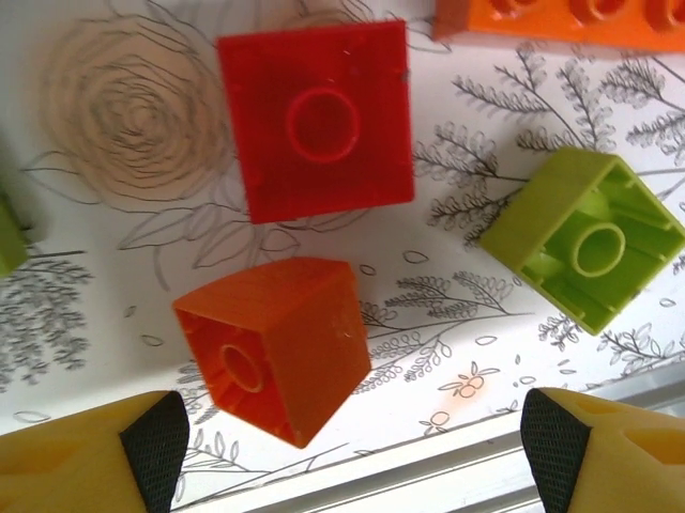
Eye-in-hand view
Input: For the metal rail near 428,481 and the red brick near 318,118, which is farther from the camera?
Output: the metal rail
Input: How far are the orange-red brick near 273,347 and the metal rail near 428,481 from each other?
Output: ~9.9 cm
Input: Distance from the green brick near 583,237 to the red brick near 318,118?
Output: ~6.4 cm
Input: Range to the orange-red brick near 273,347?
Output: ~7.9 cm
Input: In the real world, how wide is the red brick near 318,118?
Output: ~3.1 cm
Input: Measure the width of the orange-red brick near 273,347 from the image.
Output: ~4.2 cm
